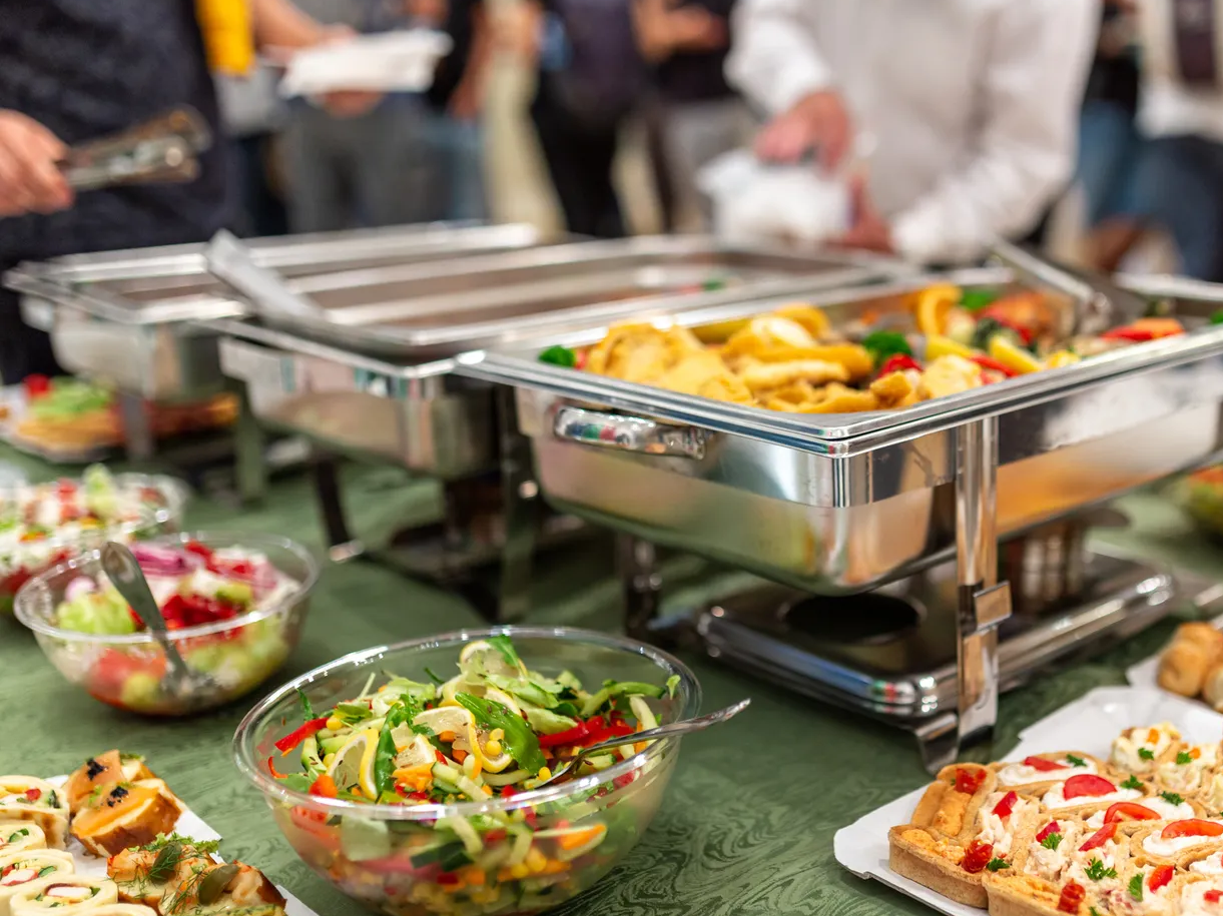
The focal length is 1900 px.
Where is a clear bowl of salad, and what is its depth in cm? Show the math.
Location: (469, 767)
Edges: (263, 793), (677, 742)
Span in pixels = √((677 - 263)² + (793 - 742)²) = 417 px
Physical span ≈ 22.1 cm
Depth = focal length × physical span / span in pixels = 1900 × 22.1 / 417 = 100.7 cm
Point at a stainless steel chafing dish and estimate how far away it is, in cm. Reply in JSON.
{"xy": [918, 453], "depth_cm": 109.2}
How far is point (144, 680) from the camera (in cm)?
122.0
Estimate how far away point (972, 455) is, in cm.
112.3
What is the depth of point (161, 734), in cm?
123.5
